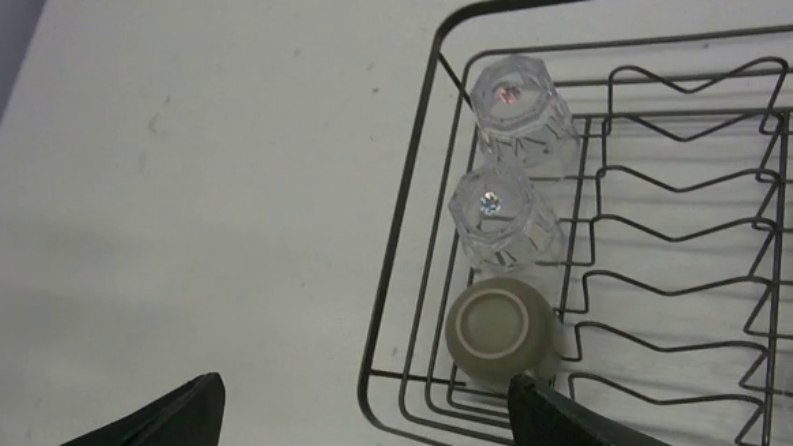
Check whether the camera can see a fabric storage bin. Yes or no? no
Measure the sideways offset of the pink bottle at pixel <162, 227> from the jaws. no pink bottle in this image
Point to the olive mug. <502, 328>
